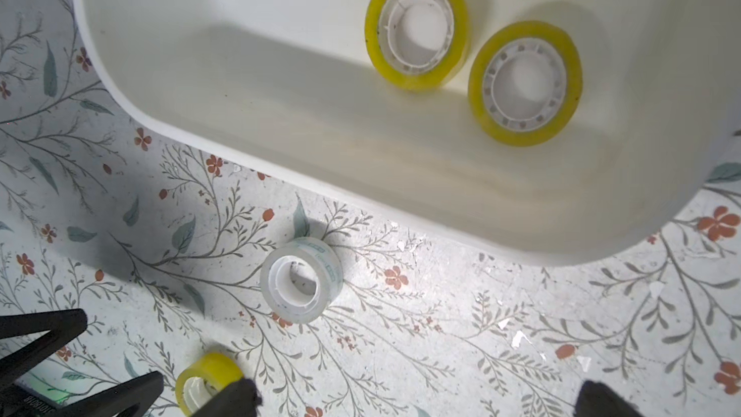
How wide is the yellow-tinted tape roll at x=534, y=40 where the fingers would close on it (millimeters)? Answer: 48
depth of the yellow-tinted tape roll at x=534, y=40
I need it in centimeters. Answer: 14.5
